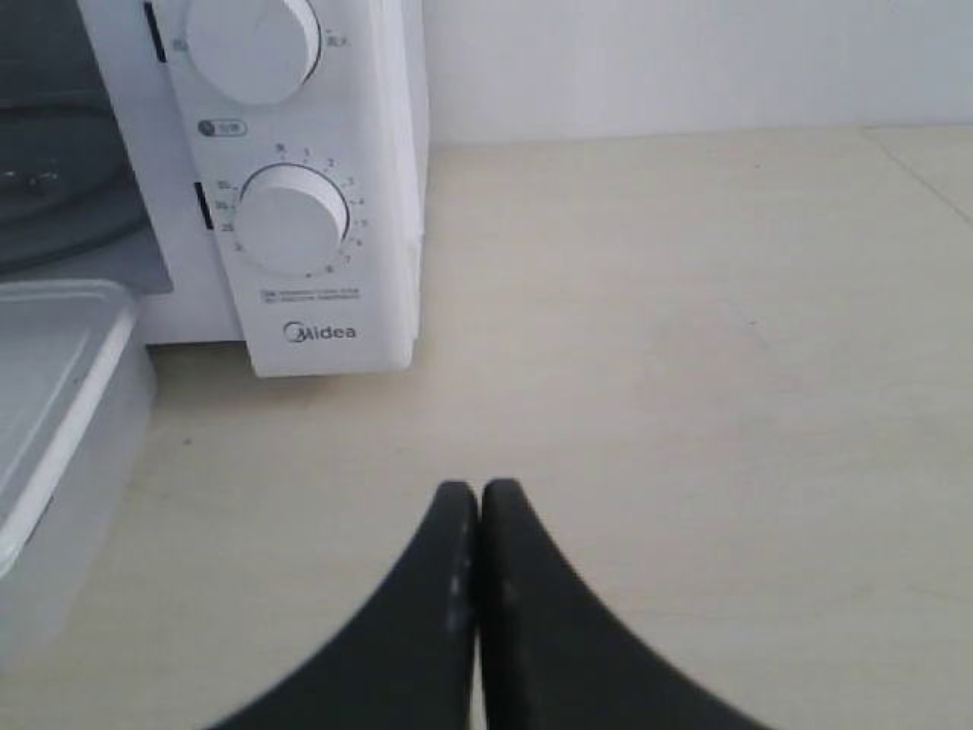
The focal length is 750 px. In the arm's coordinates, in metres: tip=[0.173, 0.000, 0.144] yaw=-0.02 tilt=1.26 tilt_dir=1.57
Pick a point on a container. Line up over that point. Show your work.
Container: at (53, 426)
Where the gripper would land: below the image
Offset right in the image ≈ -0.171 m
Offset up in the image ≈ 0.134 m
Image right, in the arm's axes = (cos(yaw), sin(yaw)) = (cos(-0.02), sin(-0.02)) = (1.000, -0.020)
Image up, in the arm's axes = (-sin(yaw), cos(yaw)) = (0.020, 1.000)
Move = offset right × image right + offset up × image up = -0.171 × (1.000, -0.020) + 0.134 × (0.020, 1.000) = (-0.168, 0.137) m
Goal = tip + move = (0.173, 0.000) + (-0.168, 0.137) = (0.005, 0.137) m
Length of the move = √((-0.168)² + 0.137²) = 0.217 m
Lined up before the move (within 0.02 m)? 0.217 ≥ 0.02, so no
